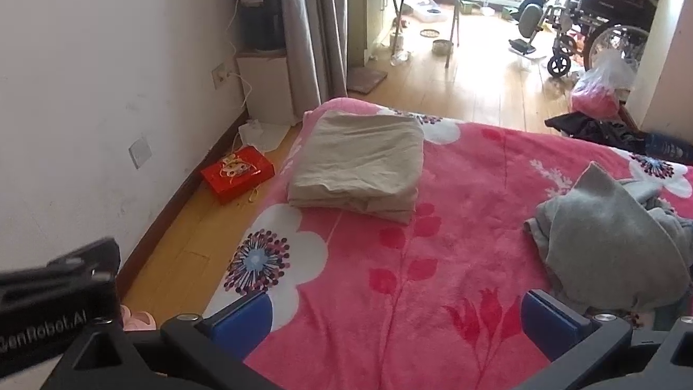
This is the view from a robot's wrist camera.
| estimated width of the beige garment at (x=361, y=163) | 23 centimeters |
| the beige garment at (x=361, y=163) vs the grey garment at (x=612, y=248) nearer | the grey garment |
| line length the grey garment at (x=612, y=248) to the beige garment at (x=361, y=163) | 46 centimeters |
